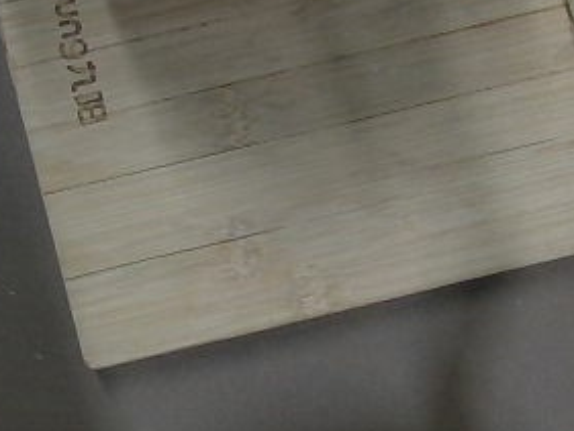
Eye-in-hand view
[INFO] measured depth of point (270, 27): 13in.
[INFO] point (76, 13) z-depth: 13in.
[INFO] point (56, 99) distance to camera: 13in.
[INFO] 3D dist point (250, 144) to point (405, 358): 4in.
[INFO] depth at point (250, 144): 13in.
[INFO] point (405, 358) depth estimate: 14in.
